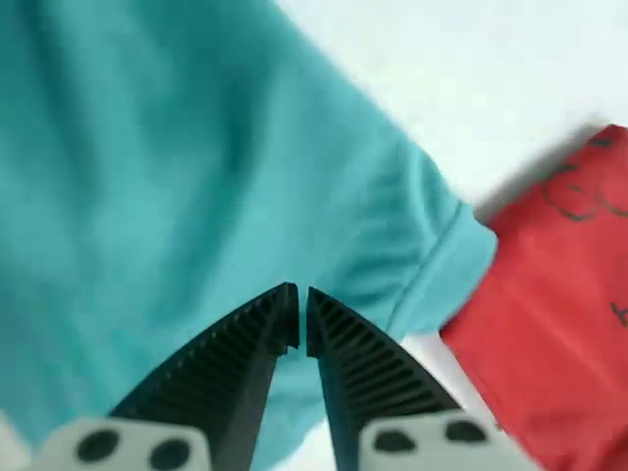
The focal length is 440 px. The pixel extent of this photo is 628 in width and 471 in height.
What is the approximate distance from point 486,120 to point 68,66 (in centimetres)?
18.3

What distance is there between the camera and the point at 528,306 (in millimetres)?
201

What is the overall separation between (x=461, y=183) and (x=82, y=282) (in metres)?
0.17

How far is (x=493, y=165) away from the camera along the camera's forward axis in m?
0.22

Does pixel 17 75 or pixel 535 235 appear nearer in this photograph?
pixel 17 75

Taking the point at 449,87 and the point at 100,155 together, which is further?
the point at 449,87

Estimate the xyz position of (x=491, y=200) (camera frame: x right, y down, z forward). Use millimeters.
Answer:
(83, -17, 220)

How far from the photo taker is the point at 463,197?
0.22m

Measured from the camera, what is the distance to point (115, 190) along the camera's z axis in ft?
0.58

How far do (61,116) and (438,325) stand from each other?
0.18 m

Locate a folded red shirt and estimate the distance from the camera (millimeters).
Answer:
[549, 314], 205 millimeters

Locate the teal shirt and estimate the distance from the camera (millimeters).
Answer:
[177, 178], 184 millimeters

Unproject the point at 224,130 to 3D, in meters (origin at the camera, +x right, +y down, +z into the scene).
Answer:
(-0.042, -0.045, 0.187)

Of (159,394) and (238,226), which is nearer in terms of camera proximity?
(159,394)

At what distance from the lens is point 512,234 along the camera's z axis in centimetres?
20.1

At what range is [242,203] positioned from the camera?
0.619ft

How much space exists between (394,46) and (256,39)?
0.06 m

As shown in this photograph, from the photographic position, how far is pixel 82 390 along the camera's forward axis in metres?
0.18

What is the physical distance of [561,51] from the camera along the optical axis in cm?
22.3
